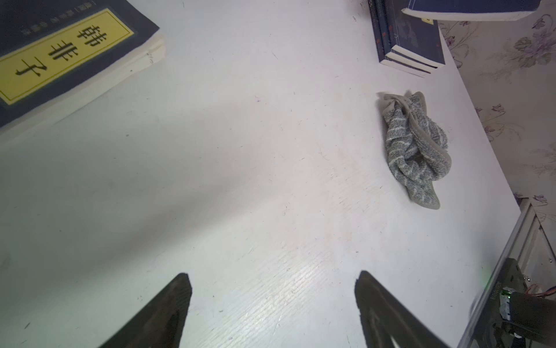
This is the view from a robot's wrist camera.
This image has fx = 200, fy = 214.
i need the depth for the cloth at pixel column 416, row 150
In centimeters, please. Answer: ~28.3 cm.
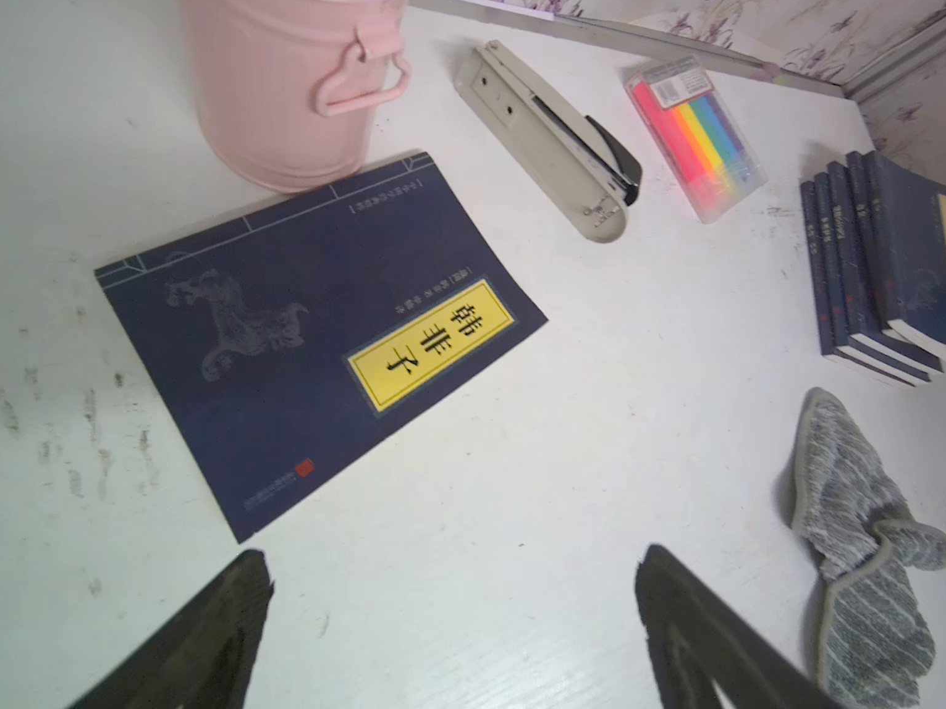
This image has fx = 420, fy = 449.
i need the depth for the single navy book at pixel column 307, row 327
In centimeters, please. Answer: ~21.1 cm.
